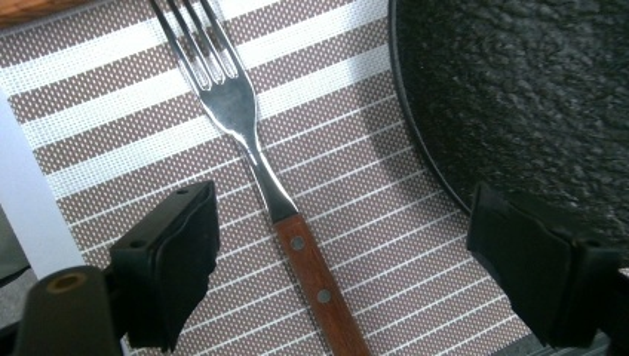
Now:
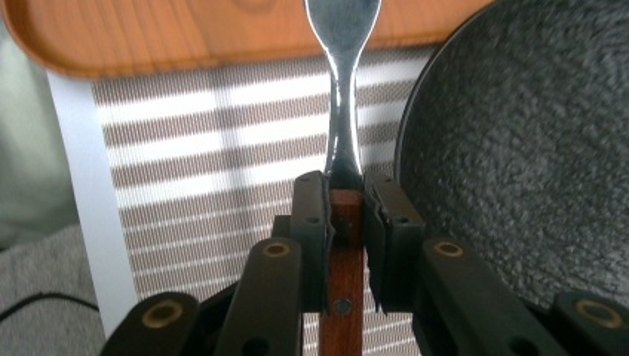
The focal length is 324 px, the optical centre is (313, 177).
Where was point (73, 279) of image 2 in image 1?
hidden
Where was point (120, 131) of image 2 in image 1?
[33, 98]
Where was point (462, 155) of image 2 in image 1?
[478, 39]
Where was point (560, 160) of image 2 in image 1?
[607, 23]
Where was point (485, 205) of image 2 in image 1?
[521, 101]
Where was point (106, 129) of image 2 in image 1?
[14, 99]
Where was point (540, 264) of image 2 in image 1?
[607, 163]
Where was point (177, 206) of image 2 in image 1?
[129, 181]
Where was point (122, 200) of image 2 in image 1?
[58, 187]
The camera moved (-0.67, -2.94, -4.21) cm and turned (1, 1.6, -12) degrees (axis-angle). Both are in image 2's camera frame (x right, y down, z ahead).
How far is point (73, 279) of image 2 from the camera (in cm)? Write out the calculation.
In image 1: hidden, so can't triangulate
Depth by eye ≈ 74.9 cm
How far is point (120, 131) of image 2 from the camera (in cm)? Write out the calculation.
In image 1: (33, 98)
Lens distortion: small
With the camera's turn undone = (33, 98) rotated by (-1, -1.6, 12) degrees = (41, 44)
Shift in y = 44 − 131 = -87 px
Pixels from centre = 44 − 177 = -133 px
Depth = (focal length × move down − pixels from centre × move ahead) / shift = (324 × (-2.94) − (-133) × (-4.21)) / (-87) = (-952.56 − 559.93) / (-87) = -1512.49 / (-87) = 17.4 cm
